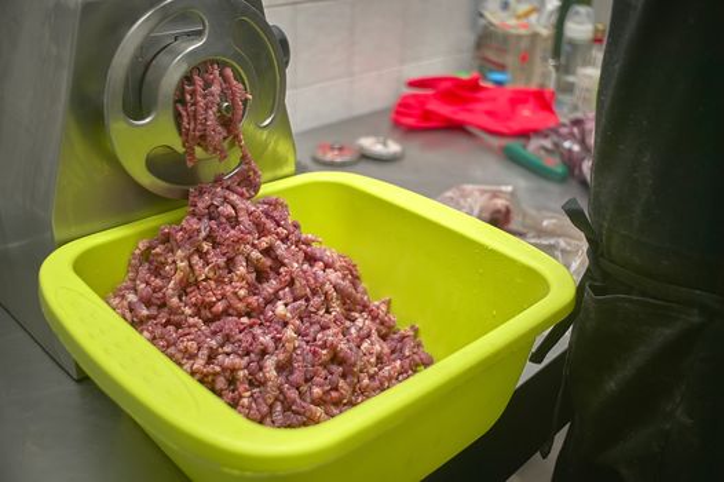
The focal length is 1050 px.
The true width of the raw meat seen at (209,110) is seven centimetres.
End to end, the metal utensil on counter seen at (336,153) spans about seven centimetres.
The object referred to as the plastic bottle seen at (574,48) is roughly seventeen centimetres long.
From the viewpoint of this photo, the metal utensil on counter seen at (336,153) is one hundred fifty-nine centimetres away.
